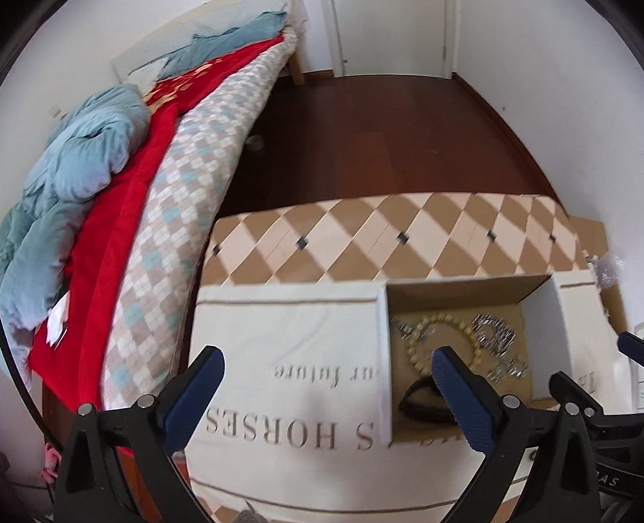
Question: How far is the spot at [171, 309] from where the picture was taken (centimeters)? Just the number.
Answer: 31.8

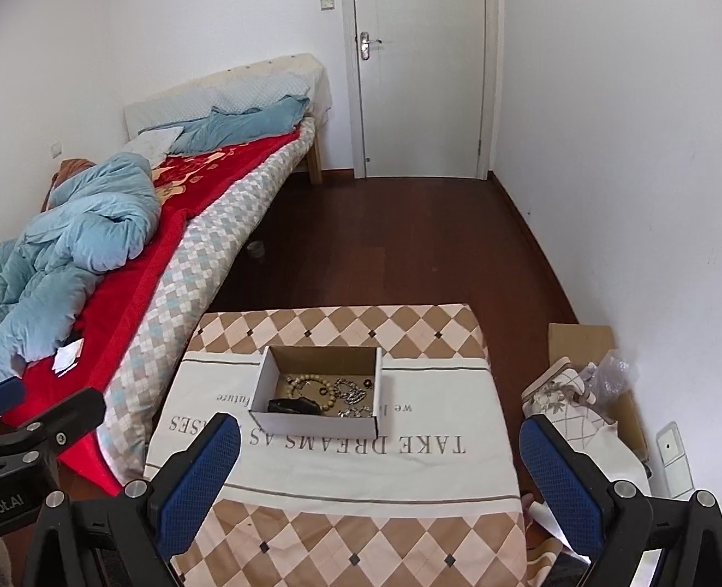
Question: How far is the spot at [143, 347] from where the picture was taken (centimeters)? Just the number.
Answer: 60.6

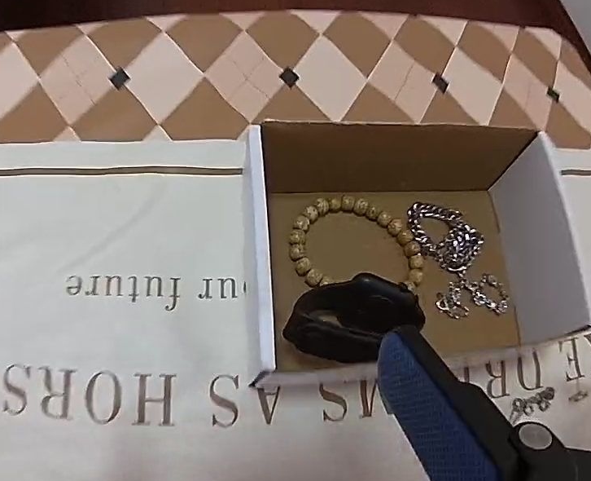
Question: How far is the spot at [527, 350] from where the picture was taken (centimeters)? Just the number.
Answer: 29.7

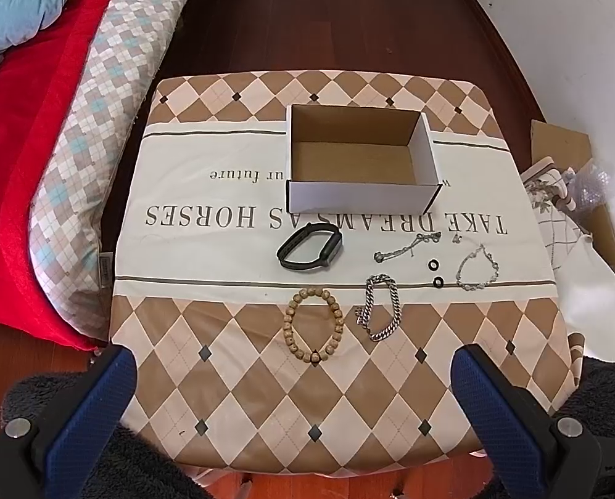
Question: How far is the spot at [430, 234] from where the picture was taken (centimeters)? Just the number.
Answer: 46.8

